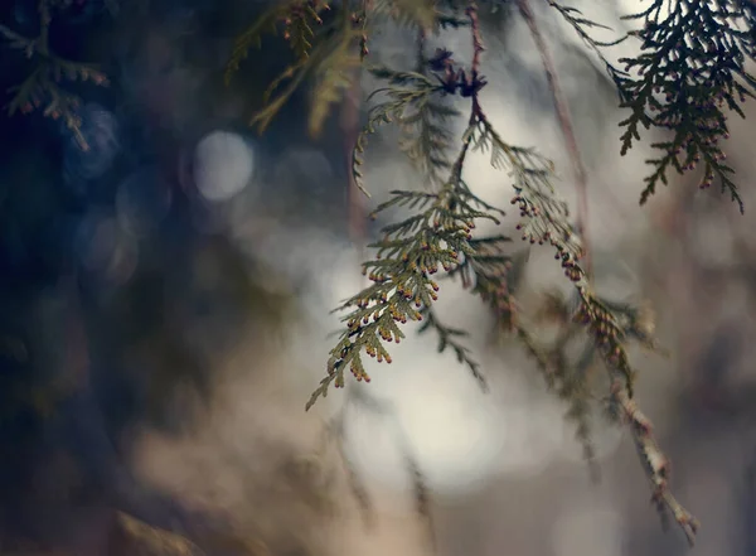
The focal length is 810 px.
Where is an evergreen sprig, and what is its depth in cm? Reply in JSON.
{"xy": [405, 274], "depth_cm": 29.0}
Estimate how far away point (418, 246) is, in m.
0.300
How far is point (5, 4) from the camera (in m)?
0.414
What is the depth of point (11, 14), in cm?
41.2
